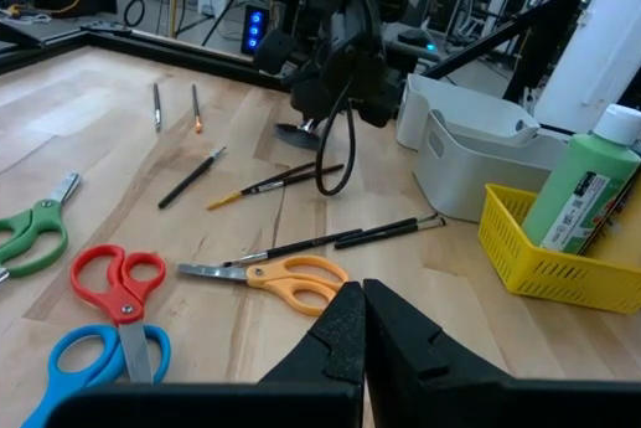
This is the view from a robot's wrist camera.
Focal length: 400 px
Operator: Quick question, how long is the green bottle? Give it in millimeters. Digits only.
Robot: 117
